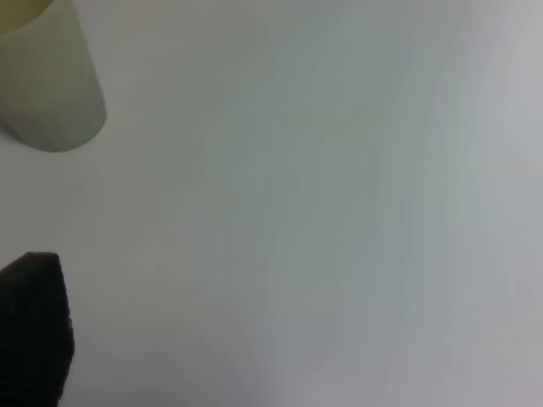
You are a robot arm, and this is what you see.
remaining stroke from the fingertips to the tall pale yellow-green cup seen at column 29, row 65 - 22 centimeters
the tall pale yellow-green cup seen at column 29, row 65 horizontal side vs hand - left
